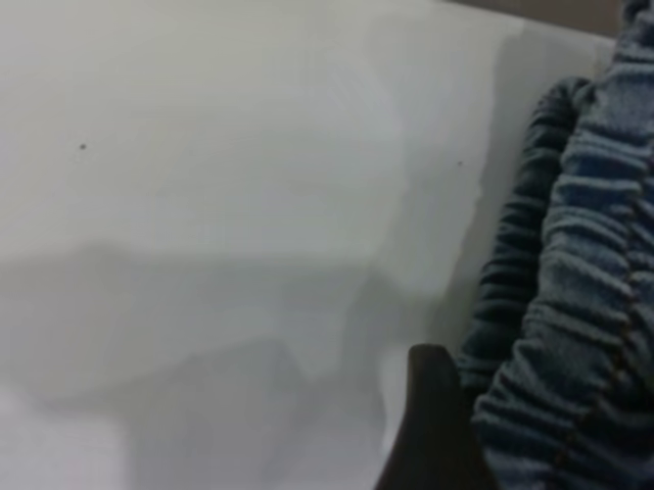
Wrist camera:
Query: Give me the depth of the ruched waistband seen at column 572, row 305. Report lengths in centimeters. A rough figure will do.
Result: That's 13 cm.
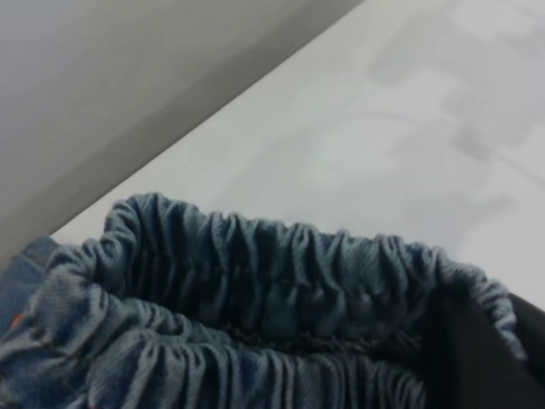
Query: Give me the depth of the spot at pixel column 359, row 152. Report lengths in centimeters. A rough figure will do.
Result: That's 33 cm.
